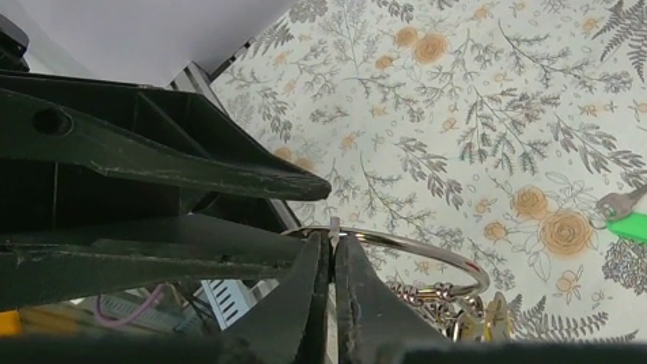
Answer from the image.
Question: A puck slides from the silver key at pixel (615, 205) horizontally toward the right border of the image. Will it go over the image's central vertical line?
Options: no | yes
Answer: no

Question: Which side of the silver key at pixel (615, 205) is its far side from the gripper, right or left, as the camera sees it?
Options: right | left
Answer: right

